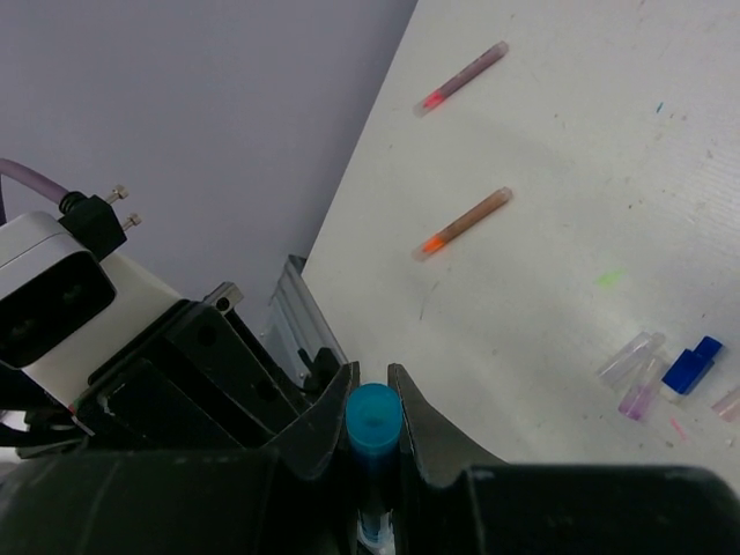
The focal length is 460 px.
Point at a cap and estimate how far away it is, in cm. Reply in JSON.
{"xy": [374, 415], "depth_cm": 9.0}
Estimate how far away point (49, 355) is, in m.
0.163
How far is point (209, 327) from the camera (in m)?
0.180
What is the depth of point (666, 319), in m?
0.262
